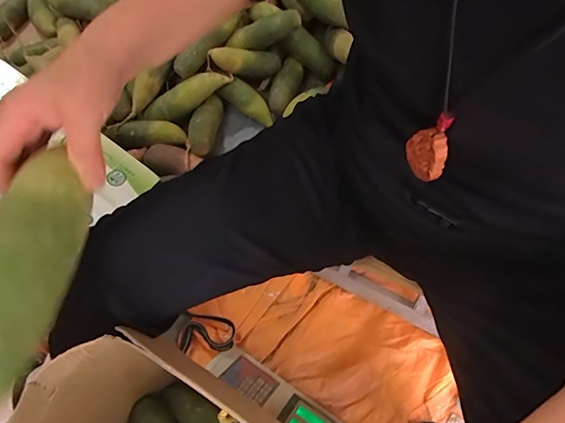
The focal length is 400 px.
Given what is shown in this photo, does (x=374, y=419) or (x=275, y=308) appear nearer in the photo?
(x=374, y=419)

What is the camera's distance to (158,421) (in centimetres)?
45.0

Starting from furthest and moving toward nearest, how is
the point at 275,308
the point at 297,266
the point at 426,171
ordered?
the point at 275,308
the point at 297,266
the point at 426,171

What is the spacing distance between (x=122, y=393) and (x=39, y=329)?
9.64 inches

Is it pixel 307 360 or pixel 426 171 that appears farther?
pixel 307 360

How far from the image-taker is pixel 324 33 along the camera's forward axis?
937 millimetres

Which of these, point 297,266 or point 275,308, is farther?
point 275,308

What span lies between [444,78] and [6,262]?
28.3 cm

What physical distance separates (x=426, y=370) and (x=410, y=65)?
540 millimetres

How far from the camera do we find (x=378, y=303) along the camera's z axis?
27.89 inches

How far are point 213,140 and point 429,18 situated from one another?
2.123 ft

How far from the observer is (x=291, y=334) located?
68.4 cm

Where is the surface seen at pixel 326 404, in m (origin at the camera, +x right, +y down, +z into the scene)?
(0.069, 0.310, 0.635)

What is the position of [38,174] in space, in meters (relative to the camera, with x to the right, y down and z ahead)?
(-0.169, -0.026, 0.274)

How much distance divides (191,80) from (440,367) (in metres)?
0.720

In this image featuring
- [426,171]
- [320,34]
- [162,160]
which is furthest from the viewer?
[320,34]

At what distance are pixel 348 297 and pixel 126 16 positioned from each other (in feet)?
1.839

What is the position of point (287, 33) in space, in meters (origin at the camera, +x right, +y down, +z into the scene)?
(0.010, -0.377, 0.860)

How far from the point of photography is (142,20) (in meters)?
0.327

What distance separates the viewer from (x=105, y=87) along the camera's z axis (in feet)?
0.972

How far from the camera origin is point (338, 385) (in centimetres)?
64.0

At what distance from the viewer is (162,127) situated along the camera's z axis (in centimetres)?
84.1

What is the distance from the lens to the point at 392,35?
10.33 inches
